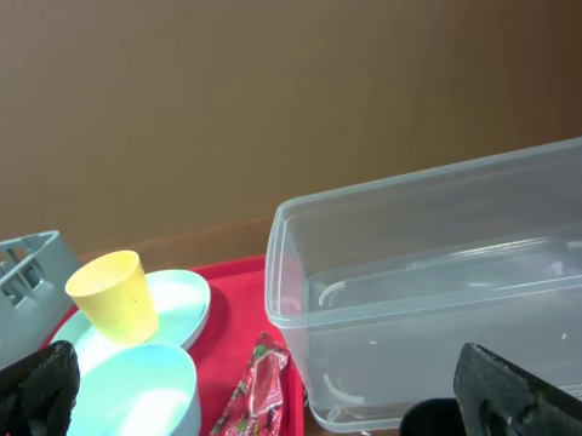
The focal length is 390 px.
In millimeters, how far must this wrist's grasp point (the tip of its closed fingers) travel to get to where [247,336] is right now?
303

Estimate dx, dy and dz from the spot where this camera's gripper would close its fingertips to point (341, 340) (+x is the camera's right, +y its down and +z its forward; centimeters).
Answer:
(3.8, 4.3, 15.7)

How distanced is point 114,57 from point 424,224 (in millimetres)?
470

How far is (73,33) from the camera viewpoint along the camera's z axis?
526 millimetres

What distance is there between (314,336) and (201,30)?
0.45 m

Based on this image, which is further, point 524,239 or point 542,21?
point 542,21

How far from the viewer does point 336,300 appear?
401 millimetres

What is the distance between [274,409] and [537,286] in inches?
7.64

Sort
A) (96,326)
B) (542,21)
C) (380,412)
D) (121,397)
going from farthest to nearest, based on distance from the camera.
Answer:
(542,21) → (96,326) → (121,397) → (380,412)

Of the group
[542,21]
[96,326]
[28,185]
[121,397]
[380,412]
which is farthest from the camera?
[28,185]

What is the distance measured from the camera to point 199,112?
57.0 centimetres

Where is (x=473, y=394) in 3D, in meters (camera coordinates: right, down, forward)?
(0.040, 0.039, 0.089)

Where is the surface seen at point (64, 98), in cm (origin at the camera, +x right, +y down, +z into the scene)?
(-33.8, -17.8, 56.3)

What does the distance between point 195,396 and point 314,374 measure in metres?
0.08

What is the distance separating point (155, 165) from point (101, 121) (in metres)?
0.10

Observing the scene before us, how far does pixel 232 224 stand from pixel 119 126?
0.751 feet

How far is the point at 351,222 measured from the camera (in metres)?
0.39

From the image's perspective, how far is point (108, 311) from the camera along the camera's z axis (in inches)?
14.41

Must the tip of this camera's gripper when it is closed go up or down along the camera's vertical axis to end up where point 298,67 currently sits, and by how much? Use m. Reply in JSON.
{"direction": "up", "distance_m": 0.243}

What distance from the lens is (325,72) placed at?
54.5cm

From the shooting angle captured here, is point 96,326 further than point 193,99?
No

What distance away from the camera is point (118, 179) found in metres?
0.62

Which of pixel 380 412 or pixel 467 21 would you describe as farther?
pixel 467 21

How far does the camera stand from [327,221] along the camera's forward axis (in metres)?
0.39

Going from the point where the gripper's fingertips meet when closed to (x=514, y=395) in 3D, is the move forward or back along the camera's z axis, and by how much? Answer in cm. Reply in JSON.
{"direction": "back", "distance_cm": 1.9}

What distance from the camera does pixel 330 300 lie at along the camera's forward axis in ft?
1.32

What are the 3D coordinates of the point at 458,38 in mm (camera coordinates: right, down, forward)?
(219, -236, 526)
